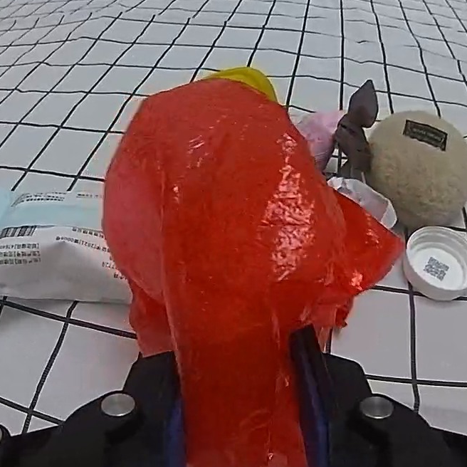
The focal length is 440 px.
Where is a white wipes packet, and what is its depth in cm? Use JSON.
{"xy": [33, 250], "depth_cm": 16.8}
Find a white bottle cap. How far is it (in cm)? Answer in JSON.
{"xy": [441, 264], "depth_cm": 21.2}
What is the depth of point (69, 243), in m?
0.171
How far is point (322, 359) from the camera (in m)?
0.092
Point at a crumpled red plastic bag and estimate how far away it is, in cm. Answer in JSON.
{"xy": [233, 235], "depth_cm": 9.7}
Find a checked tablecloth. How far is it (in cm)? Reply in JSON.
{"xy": [33, 136], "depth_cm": 28.5}
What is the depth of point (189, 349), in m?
0.094
